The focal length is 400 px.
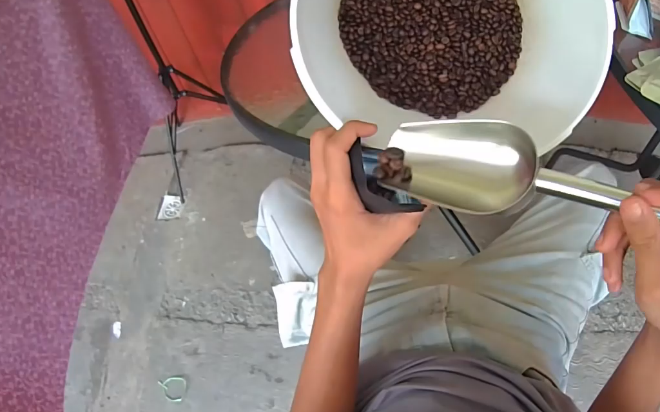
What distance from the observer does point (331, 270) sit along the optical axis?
33.4 centimetres

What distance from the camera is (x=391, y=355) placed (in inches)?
15.48

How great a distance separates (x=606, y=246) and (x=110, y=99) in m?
1.195

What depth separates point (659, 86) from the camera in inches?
16.63

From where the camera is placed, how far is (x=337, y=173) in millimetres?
288

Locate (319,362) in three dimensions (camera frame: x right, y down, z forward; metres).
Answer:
(-0.012, 0.140, 0.338)

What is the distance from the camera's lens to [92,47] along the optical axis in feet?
2.850

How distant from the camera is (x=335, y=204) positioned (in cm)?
29.8

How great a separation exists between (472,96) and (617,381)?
31.0 centimetres

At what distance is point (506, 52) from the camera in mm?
385

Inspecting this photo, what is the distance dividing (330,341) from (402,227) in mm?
120

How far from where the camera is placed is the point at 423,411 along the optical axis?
31.5cm

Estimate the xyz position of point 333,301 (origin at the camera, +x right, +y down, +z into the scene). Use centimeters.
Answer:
(0.3, 8.2, 33.3)

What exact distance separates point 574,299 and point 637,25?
1.749 feet

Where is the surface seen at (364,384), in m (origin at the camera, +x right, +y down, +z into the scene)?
(0.034, 0.185, 0.383)

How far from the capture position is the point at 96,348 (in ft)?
3.697

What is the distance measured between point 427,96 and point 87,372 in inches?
51.97
